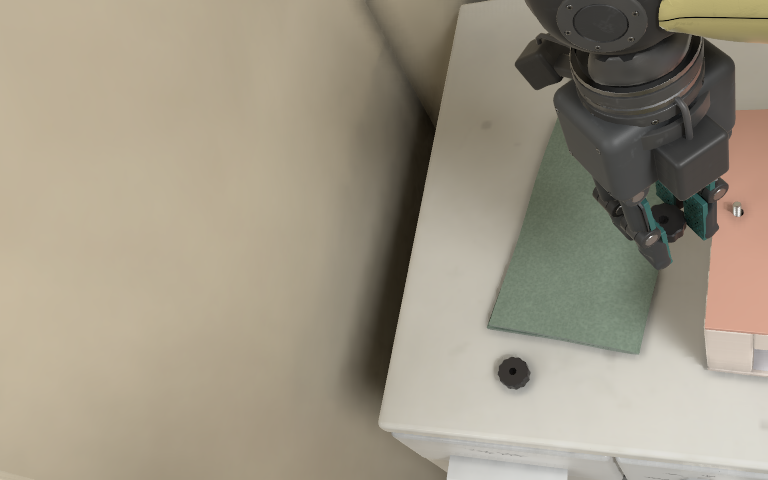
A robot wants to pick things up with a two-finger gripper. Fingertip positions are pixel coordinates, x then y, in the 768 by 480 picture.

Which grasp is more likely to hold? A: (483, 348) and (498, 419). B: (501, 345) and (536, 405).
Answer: B

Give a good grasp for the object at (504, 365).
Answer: [[494, 391], [537, 359]]

